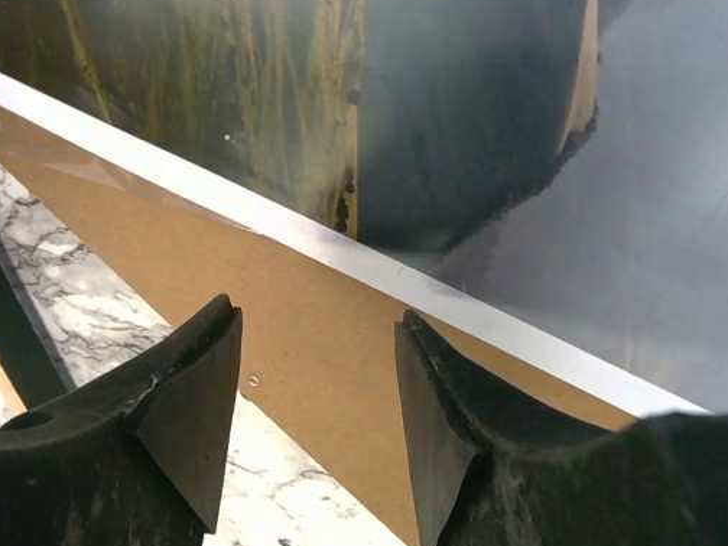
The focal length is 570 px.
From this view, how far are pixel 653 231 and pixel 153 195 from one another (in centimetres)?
14.6

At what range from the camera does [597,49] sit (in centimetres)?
11.6

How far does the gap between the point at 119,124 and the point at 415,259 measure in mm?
102

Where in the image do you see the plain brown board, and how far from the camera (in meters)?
(348,331), 0.183 meters

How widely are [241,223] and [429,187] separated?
0.063 meters

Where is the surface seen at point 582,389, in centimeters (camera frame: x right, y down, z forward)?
(6.1, 3.2, 16.2)

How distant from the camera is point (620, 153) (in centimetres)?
12.6

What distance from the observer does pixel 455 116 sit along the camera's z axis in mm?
134

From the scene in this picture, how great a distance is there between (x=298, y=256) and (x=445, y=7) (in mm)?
83

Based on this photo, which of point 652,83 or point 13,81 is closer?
point 652,83

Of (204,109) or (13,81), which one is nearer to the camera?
(204,109)

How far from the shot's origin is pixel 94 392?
8.8 cm

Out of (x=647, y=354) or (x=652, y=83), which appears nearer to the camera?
(x=652, y=83)

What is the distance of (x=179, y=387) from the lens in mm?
93

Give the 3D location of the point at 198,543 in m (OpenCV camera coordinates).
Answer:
(-0.032, 0.052, 0.109)

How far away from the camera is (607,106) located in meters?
0.121

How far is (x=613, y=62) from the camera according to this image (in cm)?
11.7

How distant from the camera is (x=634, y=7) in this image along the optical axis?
0.362ft
